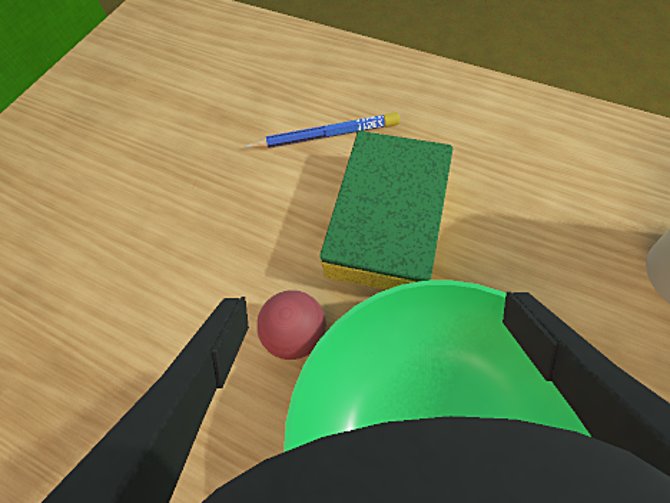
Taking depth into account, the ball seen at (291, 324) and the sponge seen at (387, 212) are 10cm apart.
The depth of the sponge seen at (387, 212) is 28cm.
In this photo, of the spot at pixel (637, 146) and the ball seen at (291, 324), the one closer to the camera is the ball seen at (291, 324).
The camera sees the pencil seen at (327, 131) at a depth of 34cm.
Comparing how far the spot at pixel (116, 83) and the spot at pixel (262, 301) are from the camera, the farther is the spot at pixel (116, 83).
